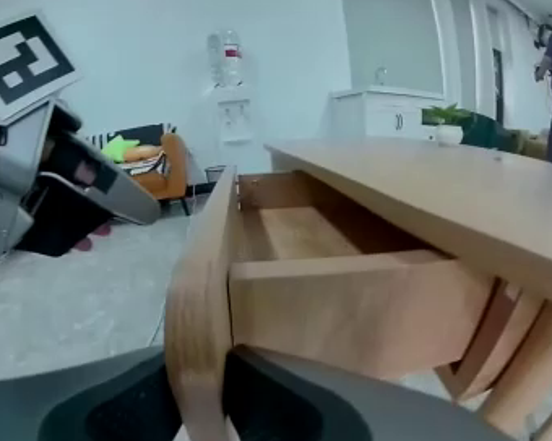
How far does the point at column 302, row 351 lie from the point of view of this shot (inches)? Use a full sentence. The point at column 302, row 351 sits 4.5 inches from the camera.
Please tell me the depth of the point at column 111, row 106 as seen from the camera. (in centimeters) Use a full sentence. The point at column 111, row 106 has a depth from the camera of 147.9 centimeters.
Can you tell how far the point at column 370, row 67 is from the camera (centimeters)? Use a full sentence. The depth of the point at column 370, row 67 is 198.5 centimeters.
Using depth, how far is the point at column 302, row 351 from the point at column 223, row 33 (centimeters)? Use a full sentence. In the real scene, the point at column 302, row 351 and the point at column 223, row 33 are separated by 205.6 centimeters, point to point.
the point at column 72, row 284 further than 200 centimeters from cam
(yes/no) no
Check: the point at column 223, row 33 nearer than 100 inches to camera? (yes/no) yes
